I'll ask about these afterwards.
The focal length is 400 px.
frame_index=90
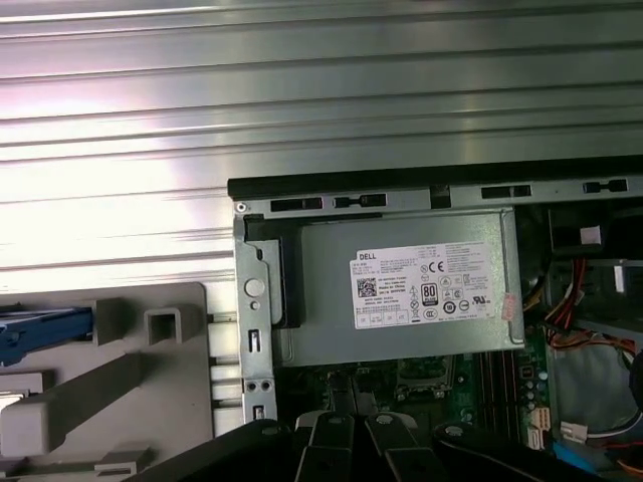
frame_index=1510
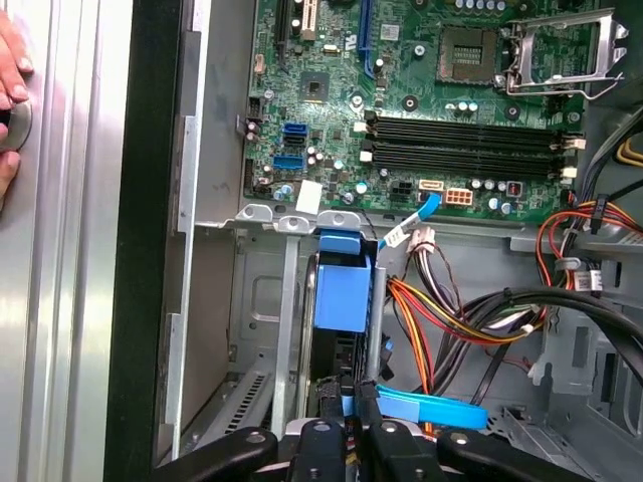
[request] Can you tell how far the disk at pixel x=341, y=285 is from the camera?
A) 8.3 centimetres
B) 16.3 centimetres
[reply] B)
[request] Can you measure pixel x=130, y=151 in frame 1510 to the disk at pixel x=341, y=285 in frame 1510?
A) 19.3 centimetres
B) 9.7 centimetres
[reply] B)
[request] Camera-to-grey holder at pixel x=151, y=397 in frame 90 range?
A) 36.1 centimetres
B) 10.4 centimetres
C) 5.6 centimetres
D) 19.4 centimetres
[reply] A)
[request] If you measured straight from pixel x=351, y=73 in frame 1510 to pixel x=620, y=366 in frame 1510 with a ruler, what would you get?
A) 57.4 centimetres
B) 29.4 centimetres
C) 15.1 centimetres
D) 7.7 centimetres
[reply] B)
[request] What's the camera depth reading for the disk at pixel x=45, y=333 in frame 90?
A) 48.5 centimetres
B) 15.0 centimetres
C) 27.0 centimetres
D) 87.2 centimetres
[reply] C)
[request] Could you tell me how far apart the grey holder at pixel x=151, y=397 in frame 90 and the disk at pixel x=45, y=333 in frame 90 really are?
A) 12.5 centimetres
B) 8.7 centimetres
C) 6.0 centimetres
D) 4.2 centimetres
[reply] A)
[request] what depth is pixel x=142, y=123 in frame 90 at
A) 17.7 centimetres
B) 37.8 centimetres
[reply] B)
